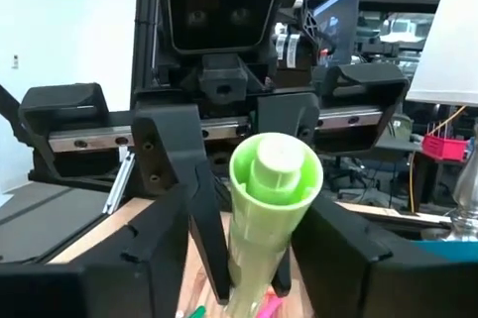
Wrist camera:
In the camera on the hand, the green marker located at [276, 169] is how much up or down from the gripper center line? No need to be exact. 3 cm up.
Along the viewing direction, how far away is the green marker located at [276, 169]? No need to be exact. Roughly 6 cm.
